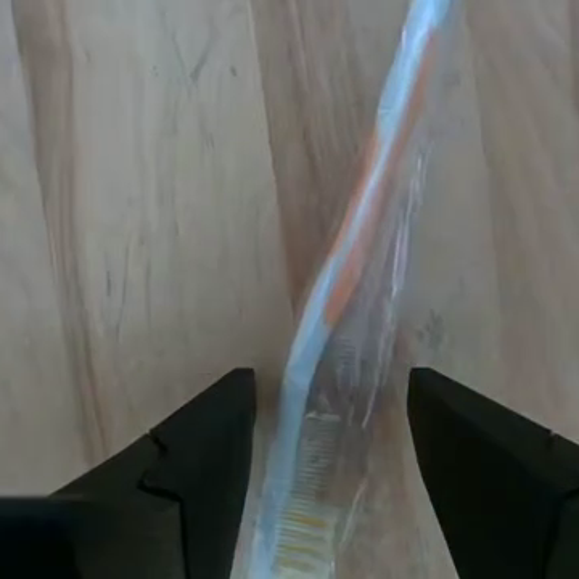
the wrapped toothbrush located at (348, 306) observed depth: 10.6 cm
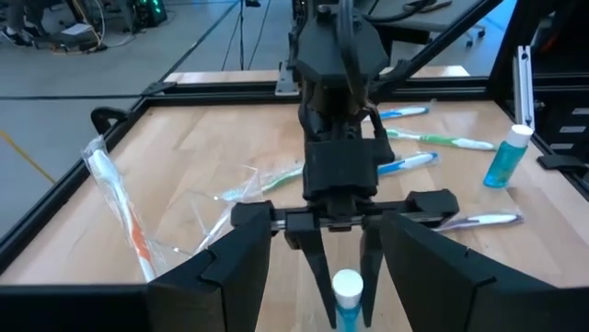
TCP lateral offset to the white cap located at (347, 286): 2.7 cm to the right
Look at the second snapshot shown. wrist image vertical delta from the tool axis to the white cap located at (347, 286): 10.0 cm down
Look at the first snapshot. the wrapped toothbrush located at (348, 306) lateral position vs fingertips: 0.4 cm to the right
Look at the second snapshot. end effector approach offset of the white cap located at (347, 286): 7.9 cm
